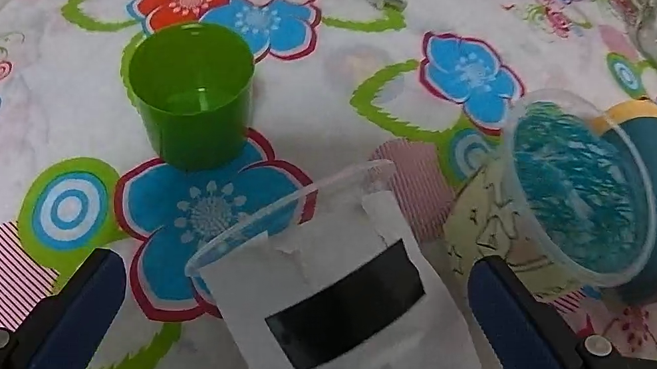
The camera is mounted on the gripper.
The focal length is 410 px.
> the green cup at (190, 98), width
~5.1 cm.
> Which of the paper-wrapped cup at (345, 330) and the green cup at (190, 98) is at the greater distance from the camera?
The green cup.
> From the paper-wrapped cup at (345, 330), how far is the green cup at (190, 98)?
~13.7 cm.
